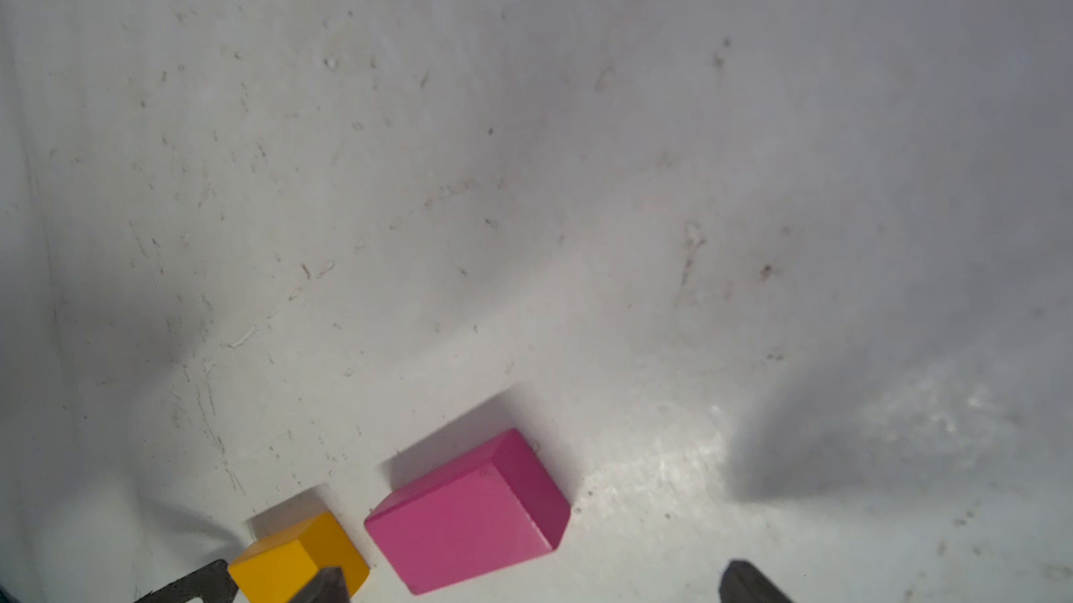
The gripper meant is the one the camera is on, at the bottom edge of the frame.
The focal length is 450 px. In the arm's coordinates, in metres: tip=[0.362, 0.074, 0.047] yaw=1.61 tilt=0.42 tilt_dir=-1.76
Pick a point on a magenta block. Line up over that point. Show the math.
Magenta block: pixel (482, 515)
Spot straight below the gripper: (582, 487)
Error right in the picture ≈ -0.022 m
Error up in the picture ≈ -0.004 m
Picture right, in the arm's axes = (cos(yaw), sin(yaw)) = (cos(1.61), sin(1.61)) = (-0.039, 0.999)
Picture up, in the arm's axes = (-sin(yaw), cos(yaw)) = (-0.999, -0.039)
Move = error right × picture right + error up × picture up = -0.022 × (-0.039, 0.999) + (-0.004) × (-0.999, -0.039) = (0.005, -0.022) m
Target = tip + move = (0.362, 0.074) + (0.005, -0.022) = (0.367, 0.052) m
Distance to move = √(0.005² + (-0.022)²) = 0.023 m
Lined up before moving (within 0.02 m)? 0.023 ≥ 0.02, so no
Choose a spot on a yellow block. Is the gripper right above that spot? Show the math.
Yellow block: pixel (284, 560)
Spot straight below the gripper: (582, 487)
Error right in the picture ≈ -0.108 m
Error up in the picture ≈ -0.055 m
Picture right, in the arm's axes = (cos(yaw), sin(yaw)) = (cos(1.61), sin(1.61)) = (-0.039, 0.999)
Picture up, in the arm's axes = (-sin(yaw), cos(yaw)) = (-0.999, -0.039)
Move = error right × picture right + error up × picture up = -0.108 × (-0.039, 0.999) + (-0.055) × (-0.999, -0.039) = (0.059, -0.106) m
Target = tip + move = (0.362, 0.074) + (0.059, -0.106) = (0.421, -0.032) m
Distance to move = √(0.059² + (-0.106)²) = 0.121 m
Lined up (within 0.02 m)? 0.121 ≥ 0.02, so no
